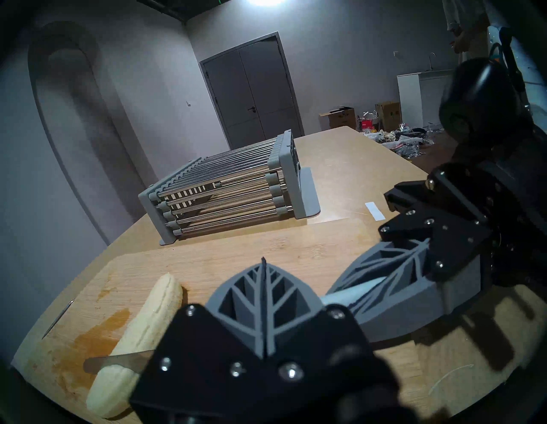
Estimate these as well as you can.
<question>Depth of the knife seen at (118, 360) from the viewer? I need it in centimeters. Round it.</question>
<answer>About 10 centimeters from the camera.</answer>
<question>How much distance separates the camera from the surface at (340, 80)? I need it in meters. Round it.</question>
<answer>Around 3.49 meters.</answer>
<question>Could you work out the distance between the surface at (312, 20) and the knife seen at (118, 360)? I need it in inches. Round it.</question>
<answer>I get 181 inches.</answer>
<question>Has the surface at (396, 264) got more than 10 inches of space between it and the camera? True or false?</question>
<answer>False.</answer>
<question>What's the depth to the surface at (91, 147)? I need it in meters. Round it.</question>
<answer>Approximately 1.45 meters.</answer>
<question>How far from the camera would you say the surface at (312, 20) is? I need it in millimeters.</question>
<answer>It's 3085 millimeters away.</answer>
